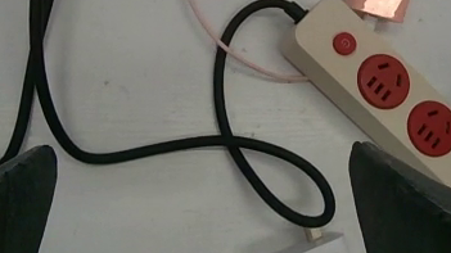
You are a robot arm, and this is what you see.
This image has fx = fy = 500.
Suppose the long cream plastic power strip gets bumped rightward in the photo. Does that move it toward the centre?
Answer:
no
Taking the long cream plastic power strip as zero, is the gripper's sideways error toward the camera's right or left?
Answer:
left
